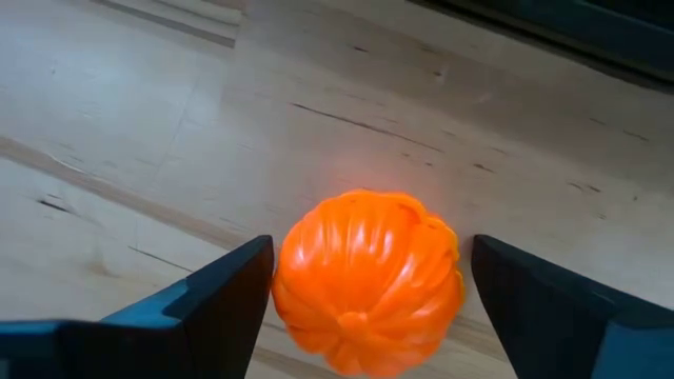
Check the distance from my fingertips to the orange. Give it in metres. Digits only. Answer: 0.024
